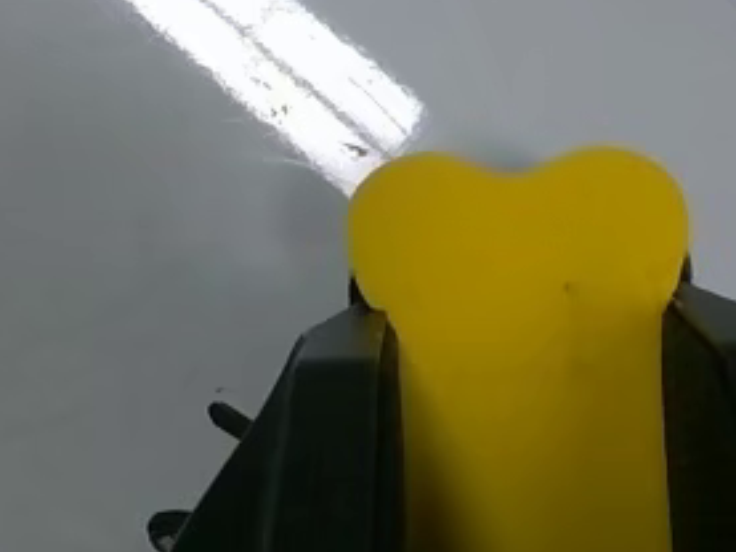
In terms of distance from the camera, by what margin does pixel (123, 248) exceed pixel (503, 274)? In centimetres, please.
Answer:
roughly 2.3 centimetres
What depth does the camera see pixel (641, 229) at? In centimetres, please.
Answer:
roughly 8.7 centimetres
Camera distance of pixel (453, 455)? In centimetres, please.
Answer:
roughly 8.7 centimetres
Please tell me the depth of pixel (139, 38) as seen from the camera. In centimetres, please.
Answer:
roughly 11.3 centimetres
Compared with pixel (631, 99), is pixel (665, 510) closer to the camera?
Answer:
yes
